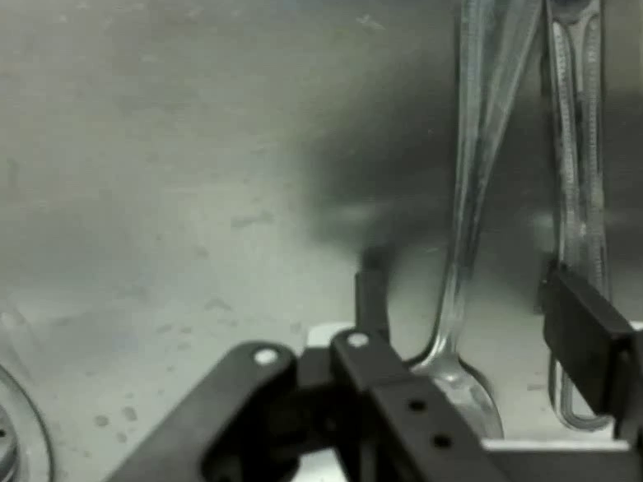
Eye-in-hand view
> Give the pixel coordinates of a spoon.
column 477, row 158
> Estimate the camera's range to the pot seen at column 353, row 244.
not in view
